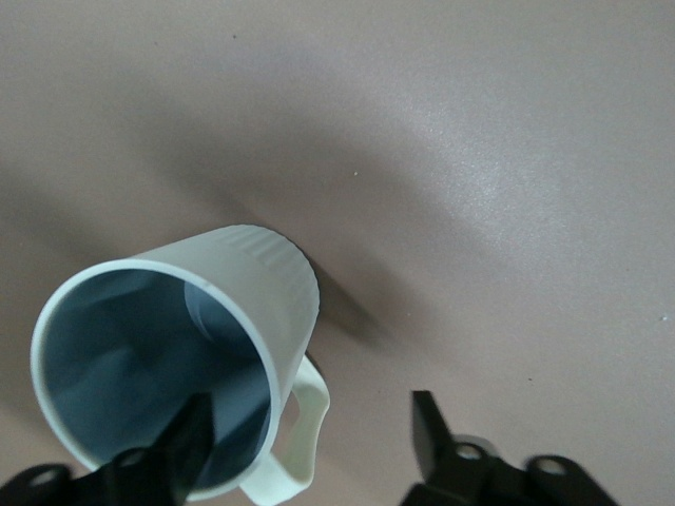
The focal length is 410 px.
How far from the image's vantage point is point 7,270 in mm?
237

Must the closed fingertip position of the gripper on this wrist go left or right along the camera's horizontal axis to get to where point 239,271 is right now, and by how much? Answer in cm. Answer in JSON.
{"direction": "left", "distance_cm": 2.4}

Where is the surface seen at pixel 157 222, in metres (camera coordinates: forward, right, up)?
(0.219, -0.098, 0.017)

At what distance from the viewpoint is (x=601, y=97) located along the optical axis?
7.06 inches

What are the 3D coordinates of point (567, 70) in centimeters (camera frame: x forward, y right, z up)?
(17.8, 10.1, 8.2)

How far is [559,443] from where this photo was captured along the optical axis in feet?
0.72

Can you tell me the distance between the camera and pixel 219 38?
19.4 cm

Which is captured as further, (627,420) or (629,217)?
(627,420)

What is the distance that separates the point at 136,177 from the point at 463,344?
0.19 meters

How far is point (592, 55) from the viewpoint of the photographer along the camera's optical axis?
176 mm

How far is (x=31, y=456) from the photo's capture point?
266 millimetres

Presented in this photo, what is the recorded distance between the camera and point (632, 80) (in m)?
0.18

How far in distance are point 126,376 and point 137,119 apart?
0.13 metres

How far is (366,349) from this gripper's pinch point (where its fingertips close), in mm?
62

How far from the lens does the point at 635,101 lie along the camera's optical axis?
17.8 centimetres

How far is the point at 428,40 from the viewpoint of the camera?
0.18 metres

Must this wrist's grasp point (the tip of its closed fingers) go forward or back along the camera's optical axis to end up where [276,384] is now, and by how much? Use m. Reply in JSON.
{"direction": "back", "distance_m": 0.037}

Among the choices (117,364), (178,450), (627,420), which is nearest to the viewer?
(178,450)

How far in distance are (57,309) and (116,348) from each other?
3.9 centimetres

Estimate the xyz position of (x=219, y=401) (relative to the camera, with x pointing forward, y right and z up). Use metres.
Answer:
(0.181, -0.054, -0.065)

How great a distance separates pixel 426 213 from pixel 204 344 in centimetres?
13.5

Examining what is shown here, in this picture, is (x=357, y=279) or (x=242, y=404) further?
(x=357, y=279)

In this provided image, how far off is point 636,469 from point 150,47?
0.33 m

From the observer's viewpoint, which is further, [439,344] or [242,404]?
[439,344]

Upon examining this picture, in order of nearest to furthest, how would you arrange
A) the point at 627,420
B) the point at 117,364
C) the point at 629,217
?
the point at 117,364, the point at 629,217, the point at 627,420

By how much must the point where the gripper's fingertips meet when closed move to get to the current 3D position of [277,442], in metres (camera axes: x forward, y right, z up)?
(0.077, -0.026, -0.051)

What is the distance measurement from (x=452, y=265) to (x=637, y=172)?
0.09 metres
